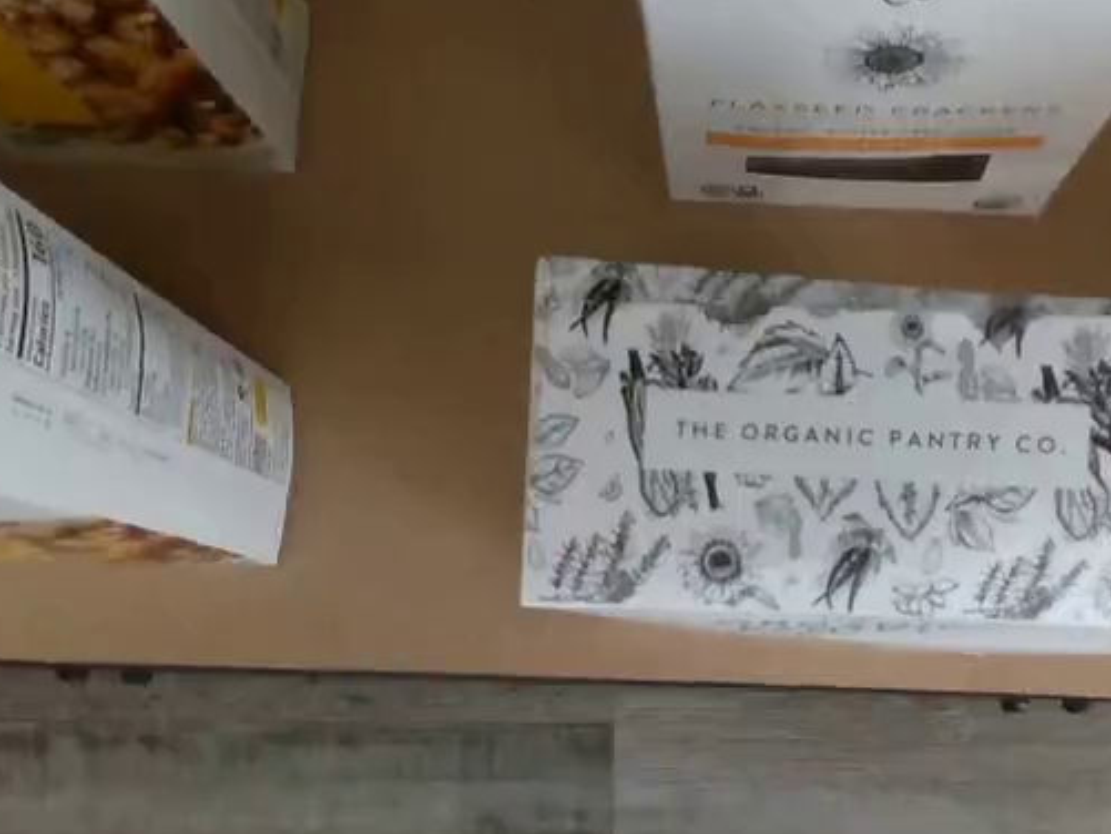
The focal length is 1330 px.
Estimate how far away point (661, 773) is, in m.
0.48
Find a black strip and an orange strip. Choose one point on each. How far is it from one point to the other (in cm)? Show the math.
Black strip: pixel (928, 167), depth ≈ 38.9 cm
Orange strip: pixel (750, 140), depth ≈ 37.0 cm
Offset in the image plane ≈ 5.3 cm
Depth offset = 38.9 − 37.0 = 1.9 cm
Total distance = √(offset in the image plane² + depth offset²) = √(5.3² + 1.9²) = 5.6 cm
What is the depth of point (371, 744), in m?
0.48
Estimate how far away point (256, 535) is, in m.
0.40
